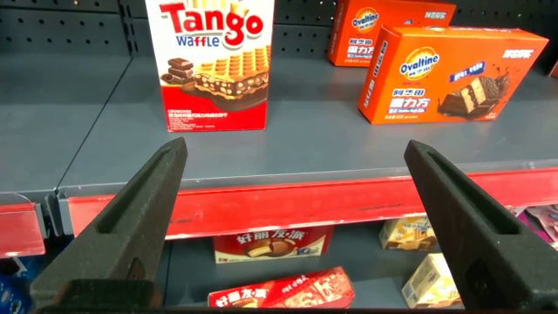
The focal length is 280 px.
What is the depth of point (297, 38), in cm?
51.2
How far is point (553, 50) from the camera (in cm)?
58.1
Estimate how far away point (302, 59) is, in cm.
51.5
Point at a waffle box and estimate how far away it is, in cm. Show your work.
Location: (214, 60)
Opposite edges: (157, 66), (270, 66)
Size in pixels = 270 − 157 = 113 px
Real size ≈ 10.6 cm
Distance = focal length × real size / size in pixels = 280 × 10.6 / 113 = 26.3 cm
